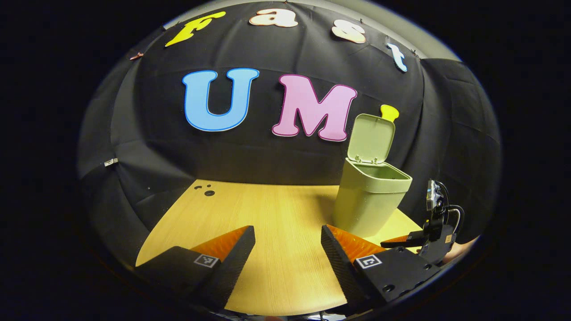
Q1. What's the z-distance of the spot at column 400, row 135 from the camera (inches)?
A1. 26.8 in

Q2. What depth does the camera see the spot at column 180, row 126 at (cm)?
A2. 47.6 cm

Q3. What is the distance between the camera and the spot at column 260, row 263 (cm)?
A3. 30.9 cm

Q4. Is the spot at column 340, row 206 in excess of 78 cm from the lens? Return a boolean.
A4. False

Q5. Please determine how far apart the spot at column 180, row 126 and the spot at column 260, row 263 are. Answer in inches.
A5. 26.0 in

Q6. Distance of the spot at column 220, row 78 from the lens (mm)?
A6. 415 mm

